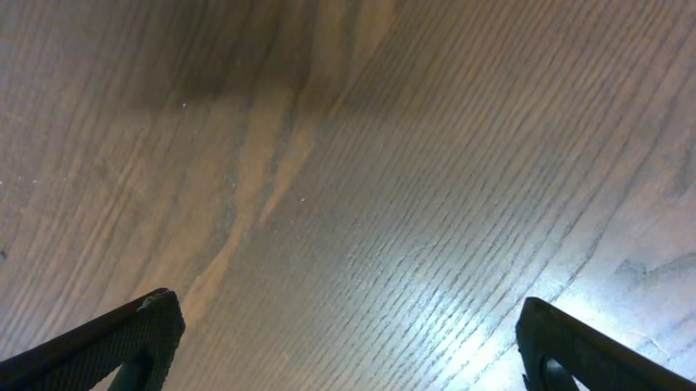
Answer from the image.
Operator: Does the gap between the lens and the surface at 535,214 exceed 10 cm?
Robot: yes
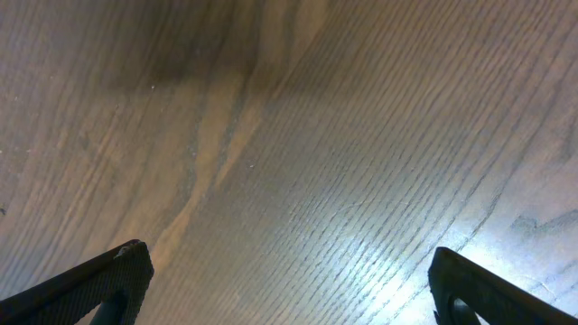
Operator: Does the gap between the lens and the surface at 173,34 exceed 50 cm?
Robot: no
